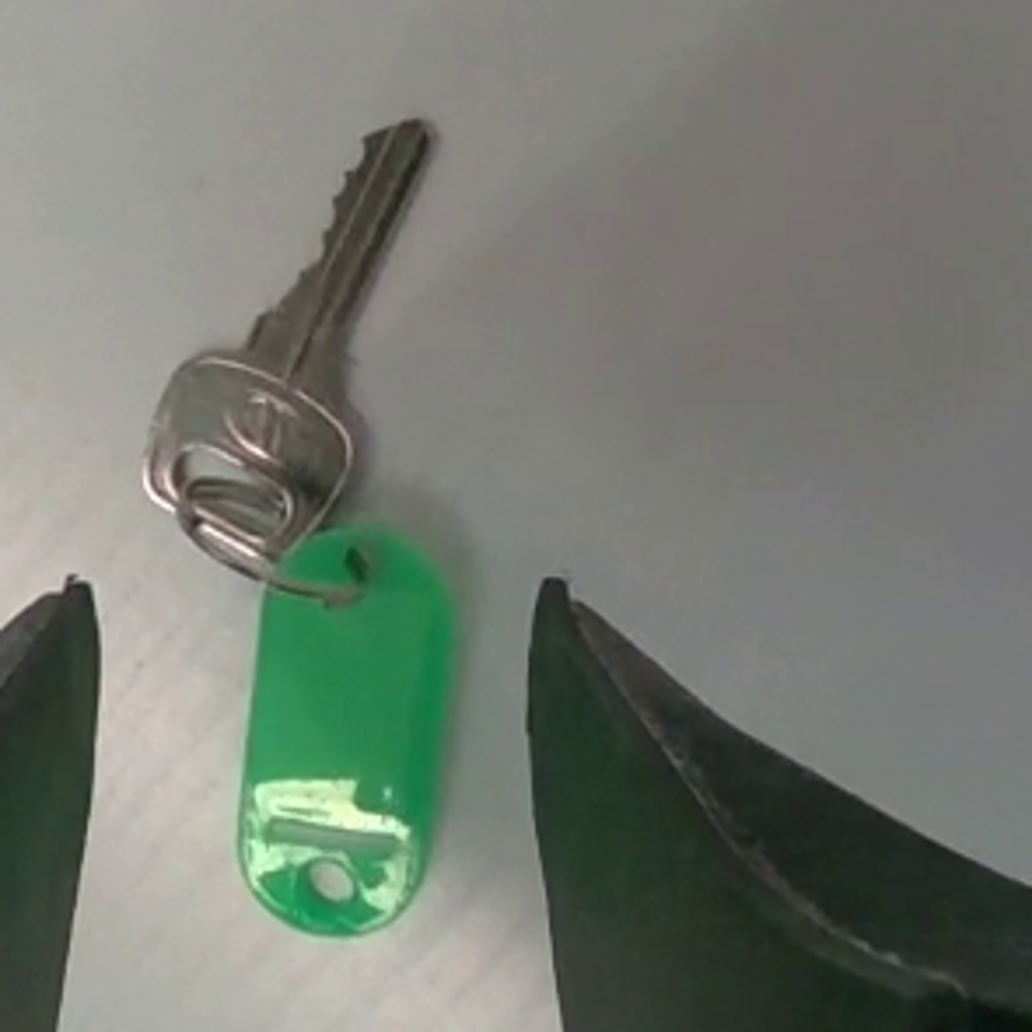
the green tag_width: 0.021 meters
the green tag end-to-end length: 0.047 meters
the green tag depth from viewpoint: 0.168 meters
